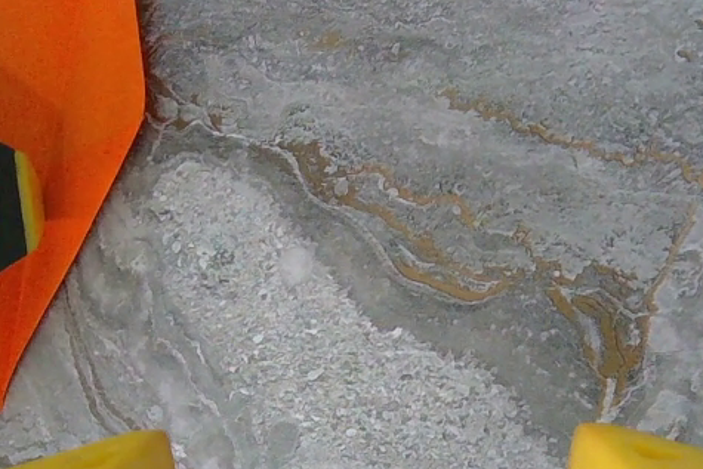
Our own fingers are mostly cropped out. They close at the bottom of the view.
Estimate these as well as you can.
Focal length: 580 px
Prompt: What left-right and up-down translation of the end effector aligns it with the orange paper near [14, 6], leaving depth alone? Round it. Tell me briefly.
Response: Go 14 cm to the left and 6 cm up.

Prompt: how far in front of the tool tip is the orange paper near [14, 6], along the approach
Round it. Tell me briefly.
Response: Around 18 cm forward.

